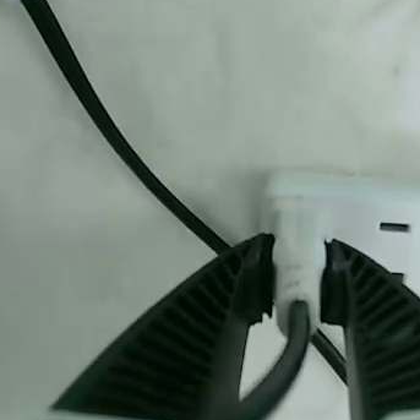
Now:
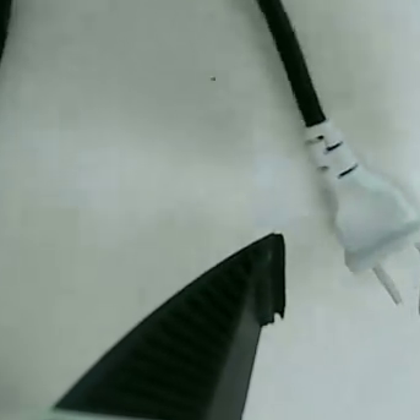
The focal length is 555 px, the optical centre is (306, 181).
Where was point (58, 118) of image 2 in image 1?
out of view
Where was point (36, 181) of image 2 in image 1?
out of view
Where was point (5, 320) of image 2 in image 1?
out of view
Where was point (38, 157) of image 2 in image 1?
out of view
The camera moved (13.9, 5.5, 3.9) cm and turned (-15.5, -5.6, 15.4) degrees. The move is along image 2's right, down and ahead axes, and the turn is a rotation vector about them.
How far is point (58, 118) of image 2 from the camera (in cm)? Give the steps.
Match in image 1: out of view, so can't triangulate
Estimated depth ≈ 13.8 cm
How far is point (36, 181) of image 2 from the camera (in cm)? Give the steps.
Match in image 1: out of view, so can't triangulate
Estimated depth ≈ 14.6 cm
